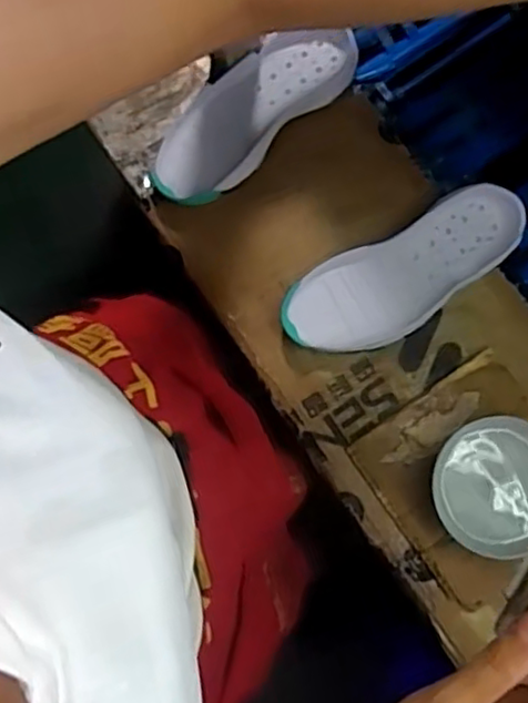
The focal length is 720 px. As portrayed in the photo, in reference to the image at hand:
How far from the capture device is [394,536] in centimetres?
65.8

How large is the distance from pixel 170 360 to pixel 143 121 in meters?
0.317

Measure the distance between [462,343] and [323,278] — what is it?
0.476 ft

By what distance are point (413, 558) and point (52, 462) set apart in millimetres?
471

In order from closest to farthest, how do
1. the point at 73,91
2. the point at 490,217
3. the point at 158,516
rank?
the point at 73,91 < the point at 158,516 < the point at 490,217

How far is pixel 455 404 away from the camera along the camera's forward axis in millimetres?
661

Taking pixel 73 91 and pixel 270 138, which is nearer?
pixel 73 91

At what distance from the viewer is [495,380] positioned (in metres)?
0.666

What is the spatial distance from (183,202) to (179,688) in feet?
1.605

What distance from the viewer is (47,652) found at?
0.243 metres

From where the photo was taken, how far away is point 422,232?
0.662m

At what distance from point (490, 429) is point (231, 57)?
1.435 ft

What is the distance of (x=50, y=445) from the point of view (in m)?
0.256

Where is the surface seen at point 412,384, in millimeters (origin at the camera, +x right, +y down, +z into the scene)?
(140, 30, 675)

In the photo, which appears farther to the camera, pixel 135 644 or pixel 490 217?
pixel 490 217

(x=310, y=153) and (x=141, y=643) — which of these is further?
(x=310, y=153)

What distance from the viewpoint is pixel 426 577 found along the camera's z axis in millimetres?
652

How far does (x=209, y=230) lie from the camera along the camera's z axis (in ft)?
2.361

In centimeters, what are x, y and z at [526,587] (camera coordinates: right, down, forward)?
(12.9, 11.5, 35.4)

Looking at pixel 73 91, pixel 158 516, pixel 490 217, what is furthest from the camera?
pixel 490 217

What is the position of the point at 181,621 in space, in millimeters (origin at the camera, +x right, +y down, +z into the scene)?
(-31, 105, 295)

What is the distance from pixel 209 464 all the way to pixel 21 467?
26.0 cm

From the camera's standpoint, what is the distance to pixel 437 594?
25.48 inches
